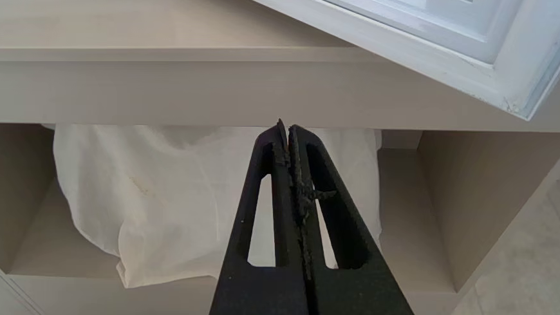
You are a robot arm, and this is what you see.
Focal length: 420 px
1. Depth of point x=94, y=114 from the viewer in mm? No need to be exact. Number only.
423
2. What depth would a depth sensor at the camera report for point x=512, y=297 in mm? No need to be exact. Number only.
1135
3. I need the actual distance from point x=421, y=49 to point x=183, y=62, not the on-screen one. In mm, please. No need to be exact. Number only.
204
